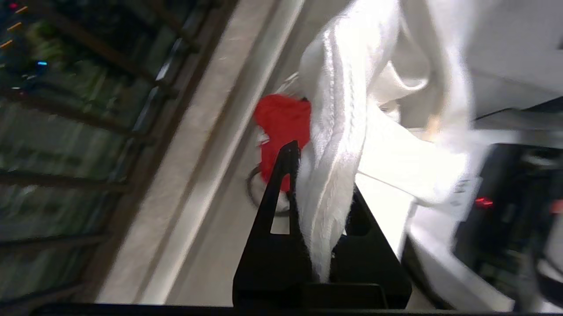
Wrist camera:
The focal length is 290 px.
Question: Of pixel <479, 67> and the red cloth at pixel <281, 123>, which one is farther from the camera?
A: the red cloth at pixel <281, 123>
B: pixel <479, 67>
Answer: B

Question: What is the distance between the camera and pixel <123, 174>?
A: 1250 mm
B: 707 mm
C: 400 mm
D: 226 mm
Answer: B

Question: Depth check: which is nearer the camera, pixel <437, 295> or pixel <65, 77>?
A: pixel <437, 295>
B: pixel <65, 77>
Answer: B

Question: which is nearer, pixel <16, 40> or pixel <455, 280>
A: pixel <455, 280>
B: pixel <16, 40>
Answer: B

